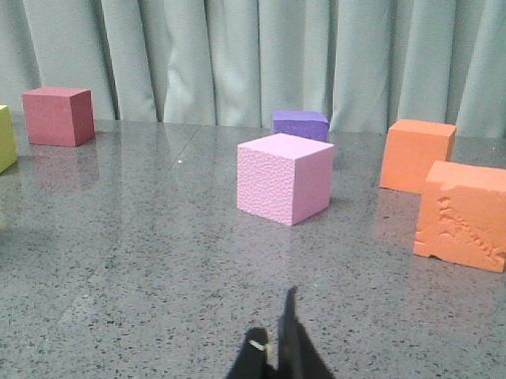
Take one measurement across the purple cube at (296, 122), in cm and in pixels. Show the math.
Real span ≈ 6.1 cm
Edges: (273, 118), (328, 128)
Span in pixels = √((328 - 273)² + (128 - 118)²) = 56 px
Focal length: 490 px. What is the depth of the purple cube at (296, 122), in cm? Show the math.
Depth = focal length · real span / span in pixels = 490 · 6.1 / 56 = 53.4 cm
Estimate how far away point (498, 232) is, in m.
0.344
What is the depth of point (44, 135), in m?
0.606
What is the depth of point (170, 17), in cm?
69.7
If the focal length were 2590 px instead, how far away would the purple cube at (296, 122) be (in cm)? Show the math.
Depth = focal length · real span / span in pixels = 2590 · 6.1 / 56 = 282.1 cm
